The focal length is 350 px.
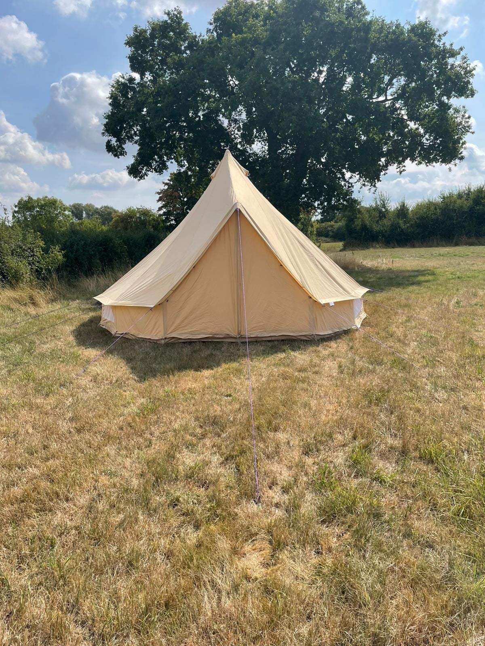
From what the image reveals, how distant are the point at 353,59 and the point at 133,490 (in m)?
13.1

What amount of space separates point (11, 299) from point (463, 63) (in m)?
14.5

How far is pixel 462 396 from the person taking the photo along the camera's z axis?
317 cm

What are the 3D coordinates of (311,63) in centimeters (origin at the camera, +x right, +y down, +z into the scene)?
(214, -812, 1080)

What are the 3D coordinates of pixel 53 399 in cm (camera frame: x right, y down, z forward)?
(-182, 73, 333)

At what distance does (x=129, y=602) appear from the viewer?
145 centimetres

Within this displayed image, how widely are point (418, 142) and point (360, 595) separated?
1363cm

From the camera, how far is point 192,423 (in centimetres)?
289

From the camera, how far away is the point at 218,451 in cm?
253

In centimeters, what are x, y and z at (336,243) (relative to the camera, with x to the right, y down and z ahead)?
(759, -639, 2781)

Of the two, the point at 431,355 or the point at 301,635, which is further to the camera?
the point at 431,355

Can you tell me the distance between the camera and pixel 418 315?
6133 mm

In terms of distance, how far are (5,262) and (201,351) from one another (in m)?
5.87

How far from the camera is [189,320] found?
503 centimetres

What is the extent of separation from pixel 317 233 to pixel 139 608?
34.0 meters

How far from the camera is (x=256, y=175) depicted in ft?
41.7

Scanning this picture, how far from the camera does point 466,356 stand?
411 cm

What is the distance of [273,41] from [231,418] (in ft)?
40.6

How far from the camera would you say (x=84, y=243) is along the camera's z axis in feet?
33.4

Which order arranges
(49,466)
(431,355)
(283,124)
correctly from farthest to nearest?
(283,124) → (431,355) → (49,466)

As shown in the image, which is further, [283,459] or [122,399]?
[122,399]

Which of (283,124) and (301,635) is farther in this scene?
(283,124)

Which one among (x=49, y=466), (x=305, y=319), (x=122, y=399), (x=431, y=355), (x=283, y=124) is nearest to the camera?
(x=49, y=466)
